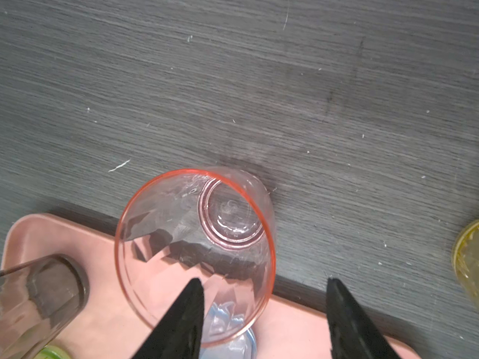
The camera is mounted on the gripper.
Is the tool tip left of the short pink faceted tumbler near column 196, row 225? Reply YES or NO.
NO.

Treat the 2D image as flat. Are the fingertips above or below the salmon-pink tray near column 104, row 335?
Above.

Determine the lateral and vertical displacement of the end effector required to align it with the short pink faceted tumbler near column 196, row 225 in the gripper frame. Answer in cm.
Left by 5.9 centimetres; down by 6.3 centimetres.

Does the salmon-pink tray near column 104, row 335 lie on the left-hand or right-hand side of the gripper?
Left.

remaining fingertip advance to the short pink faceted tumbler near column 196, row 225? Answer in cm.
10.0 centimetres.

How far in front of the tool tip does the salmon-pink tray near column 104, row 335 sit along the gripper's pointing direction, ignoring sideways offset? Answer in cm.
7.2 centimetres.

